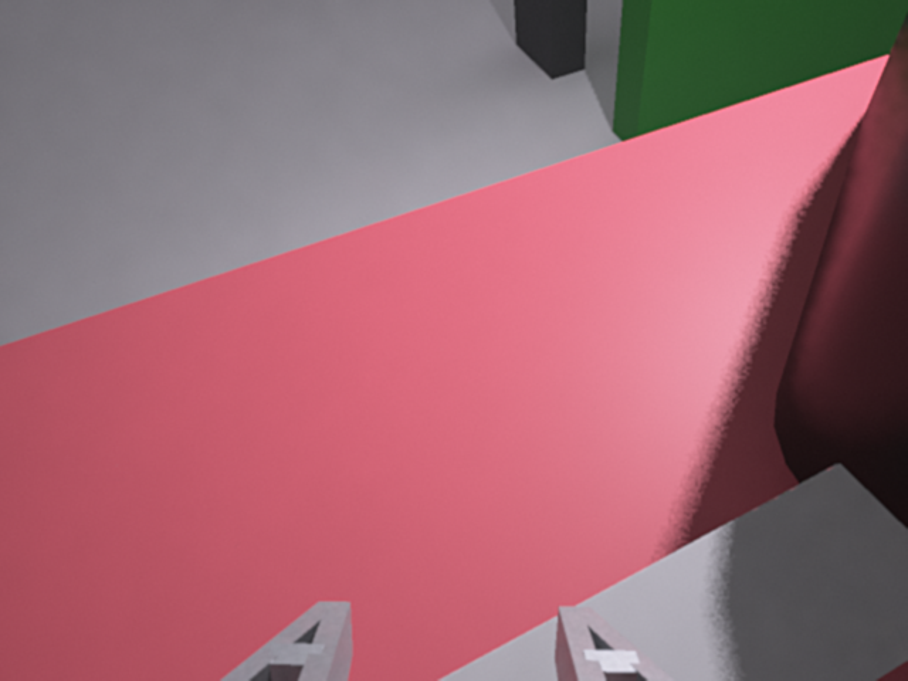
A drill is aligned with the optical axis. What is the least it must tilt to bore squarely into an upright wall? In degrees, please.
50
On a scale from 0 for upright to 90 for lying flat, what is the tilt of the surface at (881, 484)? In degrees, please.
0
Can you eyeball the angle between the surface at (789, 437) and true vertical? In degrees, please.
0
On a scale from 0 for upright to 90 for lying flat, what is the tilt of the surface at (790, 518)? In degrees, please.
90
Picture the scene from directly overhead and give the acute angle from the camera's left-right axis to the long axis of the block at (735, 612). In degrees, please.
24
